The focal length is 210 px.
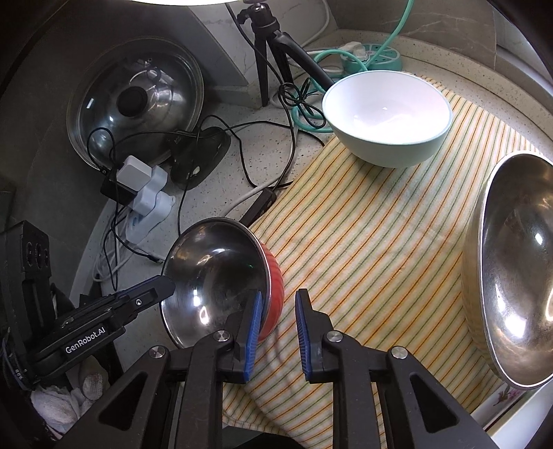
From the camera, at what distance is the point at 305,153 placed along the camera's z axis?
10.16 inches

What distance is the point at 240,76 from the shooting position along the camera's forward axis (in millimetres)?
291

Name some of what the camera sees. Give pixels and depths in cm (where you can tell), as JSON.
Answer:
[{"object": "glass pot lid", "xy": [138, 104]}, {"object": "striped cloth", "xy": [363, 242], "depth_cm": 16.4}, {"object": "white bowl", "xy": [387, 114], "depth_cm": 15.6}, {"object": "flowered plate", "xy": [508, 401]}, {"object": "large steel bowl", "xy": [512, 276]}, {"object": "tripod", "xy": [265, 22]}]

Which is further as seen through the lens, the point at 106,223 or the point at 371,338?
the point at 106,223

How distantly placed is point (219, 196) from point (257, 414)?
0.944ft

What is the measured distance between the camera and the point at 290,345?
16.1 centimetres

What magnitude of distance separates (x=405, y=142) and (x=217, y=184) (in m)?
0.264

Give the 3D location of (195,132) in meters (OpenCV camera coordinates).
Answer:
(-0.170, -0.222, 0.378)

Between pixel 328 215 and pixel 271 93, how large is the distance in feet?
0.931

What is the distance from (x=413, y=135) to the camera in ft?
0.458

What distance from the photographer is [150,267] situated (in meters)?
0.319

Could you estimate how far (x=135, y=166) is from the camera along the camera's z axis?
0.271m

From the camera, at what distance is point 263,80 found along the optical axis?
262mm

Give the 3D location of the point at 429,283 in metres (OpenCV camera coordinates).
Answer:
(0.116, 0.033, 0.131)

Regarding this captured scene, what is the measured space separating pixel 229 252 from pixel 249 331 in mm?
108

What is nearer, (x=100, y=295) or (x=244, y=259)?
(x=244, y=259)

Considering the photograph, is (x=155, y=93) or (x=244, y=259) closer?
(x=244, y=259)

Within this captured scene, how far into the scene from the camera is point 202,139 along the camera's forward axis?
349mm
